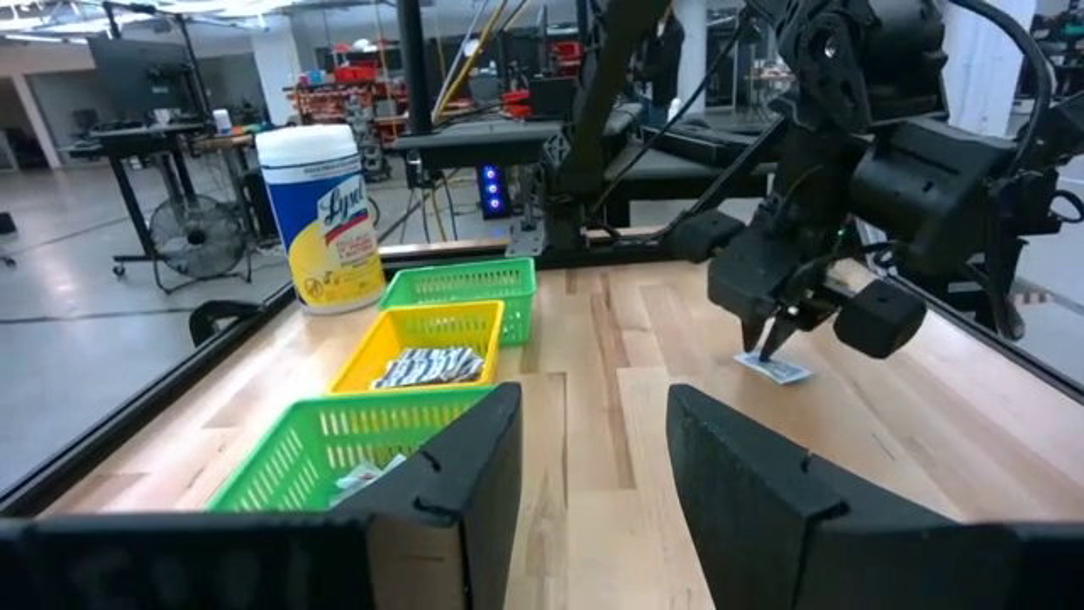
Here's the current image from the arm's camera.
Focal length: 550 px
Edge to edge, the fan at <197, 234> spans 0.55 meters.
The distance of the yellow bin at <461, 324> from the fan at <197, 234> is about 3.61 meters.
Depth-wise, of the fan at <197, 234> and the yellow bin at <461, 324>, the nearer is the yellow bin.
